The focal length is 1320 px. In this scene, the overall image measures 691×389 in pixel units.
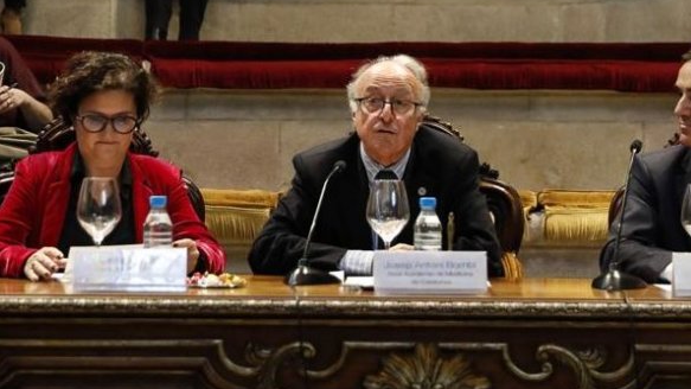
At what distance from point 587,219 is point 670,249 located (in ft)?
4.32

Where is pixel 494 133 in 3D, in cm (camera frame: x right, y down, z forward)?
(58, -24, 511)

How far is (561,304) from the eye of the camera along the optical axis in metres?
2.20

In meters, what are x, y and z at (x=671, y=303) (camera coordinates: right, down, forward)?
(0.55, 0.18, 2.20)

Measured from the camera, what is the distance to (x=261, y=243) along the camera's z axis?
3154 mm

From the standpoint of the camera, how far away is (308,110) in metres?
5.17

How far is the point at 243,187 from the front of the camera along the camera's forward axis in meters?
5.12

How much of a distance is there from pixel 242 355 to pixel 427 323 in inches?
12.5

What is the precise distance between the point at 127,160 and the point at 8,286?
2.43 ft

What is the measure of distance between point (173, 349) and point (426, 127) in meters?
1.29

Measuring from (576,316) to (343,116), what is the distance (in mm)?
3006

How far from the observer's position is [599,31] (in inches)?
241

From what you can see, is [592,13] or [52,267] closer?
[52,267]

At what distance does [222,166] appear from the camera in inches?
202

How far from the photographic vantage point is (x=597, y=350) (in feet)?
7.27

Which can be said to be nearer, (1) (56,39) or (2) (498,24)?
(1) (56,39)

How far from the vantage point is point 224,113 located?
5.18 metres

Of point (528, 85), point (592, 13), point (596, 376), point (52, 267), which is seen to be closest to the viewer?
point (596, 376)

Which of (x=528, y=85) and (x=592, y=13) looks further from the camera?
(x=592, y=13)

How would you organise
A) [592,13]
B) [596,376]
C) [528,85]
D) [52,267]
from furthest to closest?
[592,13] → [528,85] → [52,267] → [596,376]

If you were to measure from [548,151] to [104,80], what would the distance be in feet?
7.78

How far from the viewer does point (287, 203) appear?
128 inches

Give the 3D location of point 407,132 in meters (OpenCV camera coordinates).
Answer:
(0.15, -0.15, 3.20)
